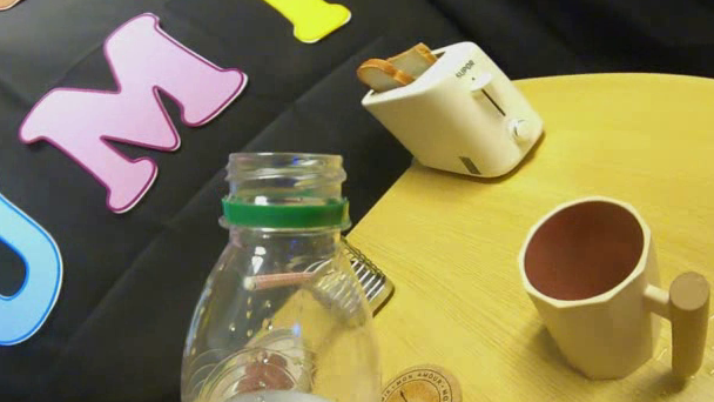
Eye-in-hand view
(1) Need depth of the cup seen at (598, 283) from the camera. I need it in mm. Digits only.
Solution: 241
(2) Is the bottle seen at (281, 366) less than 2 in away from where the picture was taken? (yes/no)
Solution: no
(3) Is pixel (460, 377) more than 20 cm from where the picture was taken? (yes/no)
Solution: yes
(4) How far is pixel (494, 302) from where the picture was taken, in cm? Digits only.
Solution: 34.9
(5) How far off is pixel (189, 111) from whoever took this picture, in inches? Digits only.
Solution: 25.5
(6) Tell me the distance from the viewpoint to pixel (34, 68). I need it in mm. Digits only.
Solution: 518
